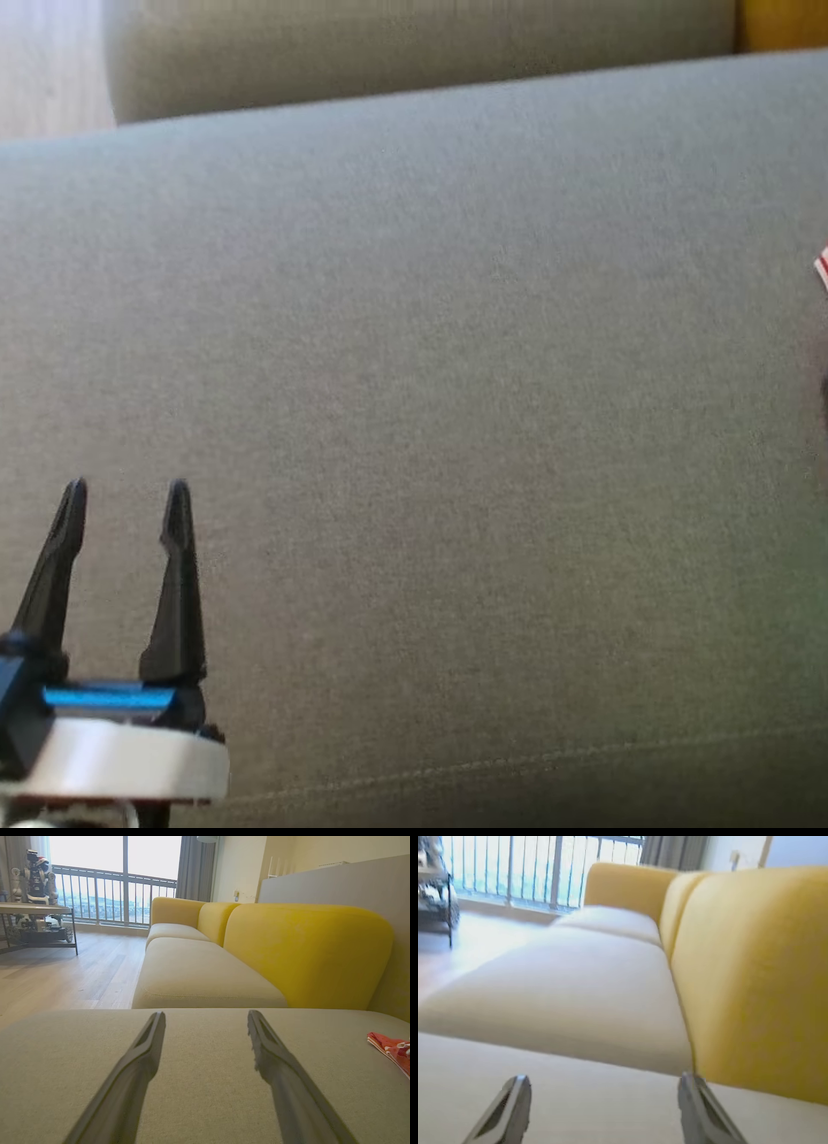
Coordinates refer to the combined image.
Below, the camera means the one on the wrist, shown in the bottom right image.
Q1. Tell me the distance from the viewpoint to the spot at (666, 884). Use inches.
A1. 113.1 inches

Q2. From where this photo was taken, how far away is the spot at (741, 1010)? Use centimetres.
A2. 62.5 centimetres

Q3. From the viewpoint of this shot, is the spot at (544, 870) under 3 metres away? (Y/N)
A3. N

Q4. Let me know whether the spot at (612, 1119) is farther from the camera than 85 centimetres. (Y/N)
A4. N

